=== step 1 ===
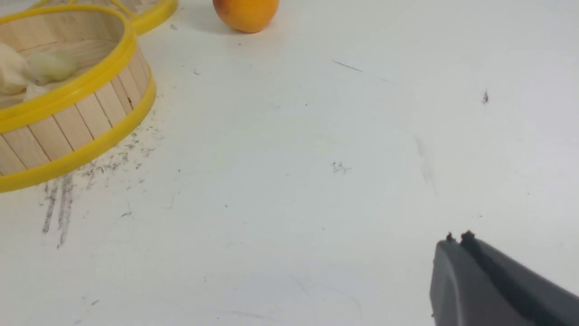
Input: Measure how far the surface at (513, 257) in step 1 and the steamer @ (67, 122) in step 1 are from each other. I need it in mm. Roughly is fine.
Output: 334
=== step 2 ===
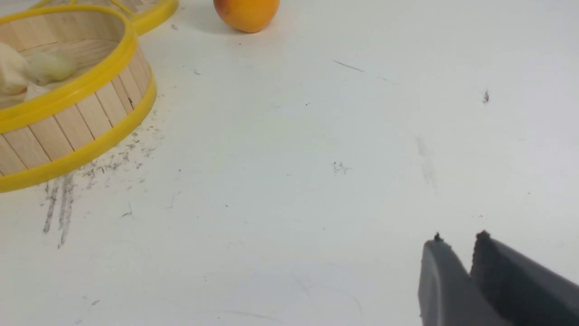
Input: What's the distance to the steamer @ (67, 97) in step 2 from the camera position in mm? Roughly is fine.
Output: 320
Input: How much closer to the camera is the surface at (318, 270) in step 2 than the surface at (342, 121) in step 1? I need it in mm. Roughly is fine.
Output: 103
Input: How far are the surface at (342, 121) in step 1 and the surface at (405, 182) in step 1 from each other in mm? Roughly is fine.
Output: 88
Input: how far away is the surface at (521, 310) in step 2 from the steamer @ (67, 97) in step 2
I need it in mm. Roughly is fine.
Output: 337
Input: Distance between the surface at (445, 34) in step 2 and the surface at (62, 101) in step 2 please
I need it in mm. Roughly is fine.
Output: 373
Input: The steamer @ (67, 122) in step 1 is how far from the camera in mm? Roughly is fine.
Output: 328
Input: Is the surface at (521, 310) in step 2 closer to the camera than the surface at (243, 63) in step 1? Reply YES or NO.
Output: YES.
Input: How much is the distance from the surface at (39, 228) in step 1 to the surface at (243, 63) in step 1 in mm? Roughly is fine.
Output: 253
